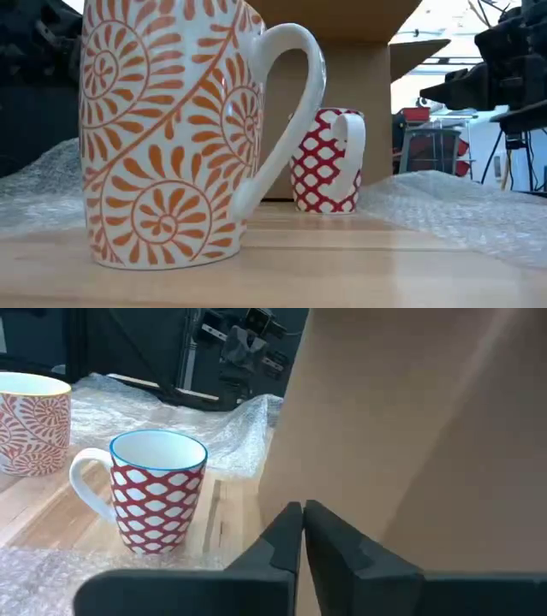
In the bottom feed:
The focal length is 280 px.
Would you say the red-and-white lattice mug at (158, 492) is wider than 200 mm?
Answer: No
